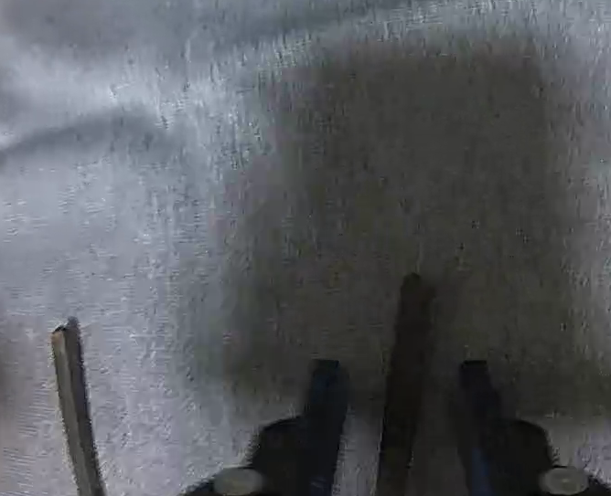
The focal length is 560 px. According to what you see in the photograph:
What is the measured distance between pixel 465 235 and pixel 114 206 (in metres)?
0.099

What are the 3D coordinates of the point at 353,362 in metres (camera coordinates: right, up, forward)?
(0.011, -0.026, 0.126)

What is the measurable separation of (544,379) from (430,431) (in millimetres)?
28

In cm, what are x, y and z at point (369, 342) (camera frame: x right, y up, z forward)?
(1.4, -2.1, 12.6)

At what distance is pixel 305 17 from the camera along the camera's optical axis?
0.154m

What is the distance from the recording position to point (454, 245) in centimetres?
12.5

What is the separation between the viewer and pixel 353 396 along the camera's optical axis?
0.125 meters

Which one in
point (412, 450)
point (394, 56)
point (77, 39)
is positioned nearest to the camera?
point (412, 450)

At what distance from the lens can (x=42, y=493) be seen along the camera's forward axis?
0.147 metres

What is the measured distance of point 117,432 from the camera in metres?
0.142

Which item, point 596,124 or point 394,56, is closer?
point 596,124

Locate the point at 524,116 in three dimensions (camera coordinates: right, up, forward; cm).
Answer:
(5.3, 3.2, 12.7)

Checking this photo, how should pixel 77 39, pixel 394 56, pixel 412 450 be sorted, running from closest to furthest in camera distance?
pixel 412 450 < pixel 394 56 < pixel 77 39

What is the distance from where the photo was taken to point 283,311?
135mm

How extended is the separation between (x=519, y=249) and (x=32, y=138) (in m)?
0.162

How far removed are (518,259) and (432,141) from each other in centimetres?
3.6

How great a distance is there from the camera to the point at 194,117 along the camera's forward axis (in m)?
0.157

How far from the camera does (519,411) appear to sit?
0.112 meters

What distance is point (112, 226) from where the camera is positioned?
15.8 cm

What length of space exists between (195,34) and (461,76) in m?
0.085

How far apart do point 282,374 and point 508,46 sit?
0.100m

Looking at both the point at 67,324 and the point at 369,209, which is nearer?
the point at 369,209

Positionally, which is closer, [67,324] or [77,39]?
[67,324]
